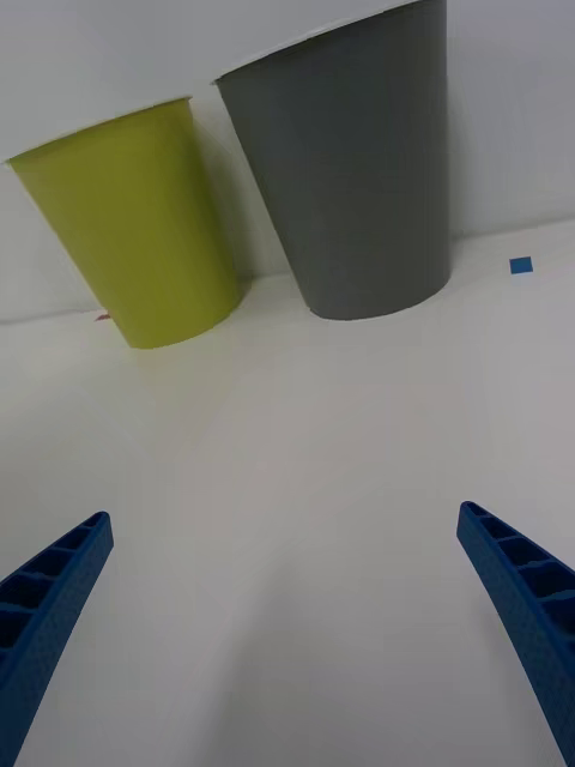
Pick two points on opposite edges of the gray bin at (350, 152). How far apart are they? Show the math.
Real size ≈ 23.6 cm
Opposite edges: (327, 32), (432, 292)
Size in pixels = sqrt((432 - 327)^2 + (292 - 32)^2) = 280 px
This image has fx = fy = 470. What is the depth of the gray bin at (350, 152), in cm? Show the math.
Depth = focal length * real size / size in pixels = 470 * 23.6 / 280 = 39.6 cm
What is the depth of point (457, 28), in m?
0.450
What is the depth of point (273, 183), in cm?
41.6
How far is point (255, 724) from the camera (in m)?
0.190
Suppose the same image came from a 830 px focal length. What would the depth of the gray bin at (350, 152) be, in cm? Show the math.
Depth = focal length * real size / size in pixels = 830 * 23.6 / 280 = 70.0 cm
